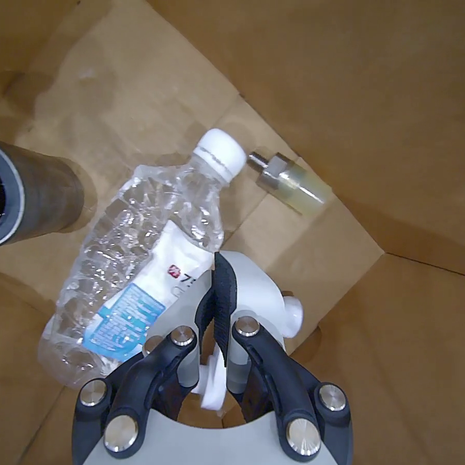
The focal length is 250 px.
Q: What's the actual width across the small metal fitting seen at (290, 183)? Use a full sentence.
A: The true width of the small metal fitting seen at (290, 183) is 27 mm.
Q: Estimate the physical length of the small metal fitting seen at (290, 183) from the picture. Use a full sentence.
A: From one end to the other, the small metal fitting seen at (290, 183) is roughly 62 mm.
Q: Work out how far the small metal fitting seen at (290, 183) is from the camera's viewpoint. Use a full sentence.
A: Measured from the camera, the small metal fitting seen at (290, 183) is 165 mm away.
